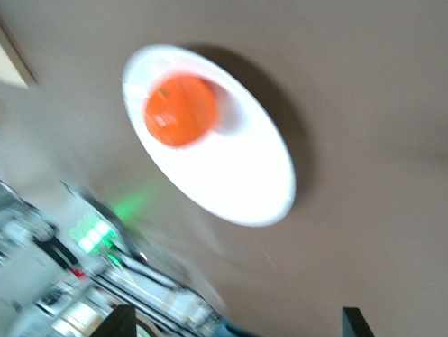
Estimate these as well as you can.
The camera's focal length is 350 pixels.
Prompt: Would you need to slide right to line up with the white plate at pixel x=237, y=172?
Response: no

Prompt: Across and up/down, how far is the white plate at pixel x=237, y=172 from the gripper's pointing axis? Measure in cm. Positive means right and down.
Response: [-1.9, -4.9]

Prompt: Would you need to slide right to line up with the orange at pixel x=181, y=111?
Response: no

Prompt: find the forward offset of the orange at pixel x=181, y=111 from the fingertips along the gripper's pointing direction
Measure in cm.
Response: 17.1

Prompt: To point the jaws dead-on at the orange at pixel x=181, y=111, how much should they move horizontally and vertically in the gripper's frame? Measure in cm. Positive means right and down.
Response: [-6.4, -11.1]

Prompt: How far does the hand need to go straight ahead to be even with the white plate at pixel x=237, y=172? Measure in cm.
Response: 25.7

